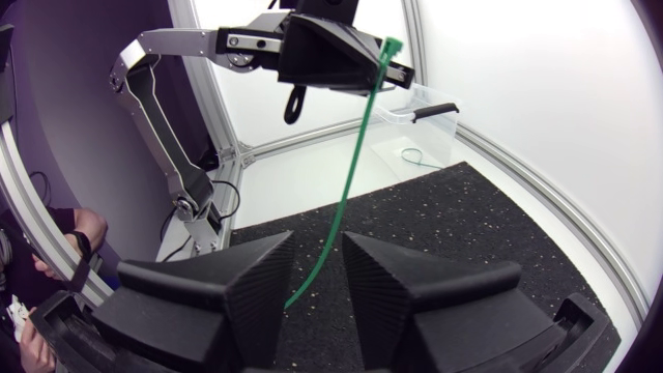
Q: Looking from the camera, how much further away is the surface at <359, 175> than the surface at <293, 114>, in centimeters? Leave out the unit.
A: 34.6
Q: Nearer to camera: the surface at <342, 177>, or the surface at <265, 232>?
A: surface at <265, 232>
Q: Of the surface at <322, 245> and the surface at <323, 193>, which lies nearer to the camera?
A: surface at <322, 245>
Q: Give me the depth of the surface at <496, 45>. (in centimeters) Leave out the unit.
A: 38.6
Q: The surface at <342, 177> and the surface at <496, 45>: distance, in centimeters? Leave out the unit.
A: 53.5
